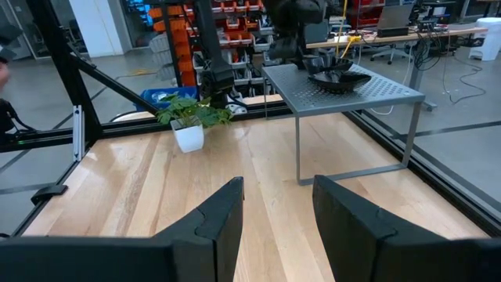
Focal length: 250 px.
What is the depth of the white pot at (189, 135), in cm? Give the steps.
Real span ≈ 6.7 cm
Opposite edges: (175, 138), (203, 129)
Span in pixels = √((203 - 175)² + (138 - 129)²) = 29 px
Distance from the camera = focal length · real span / span in pixels = 250 · 6.7 / 29 = 57.8 cm
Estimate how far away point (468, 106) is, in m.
2.66
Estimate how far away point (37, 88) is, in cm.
387.8
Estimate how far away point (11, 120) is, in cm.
68.3
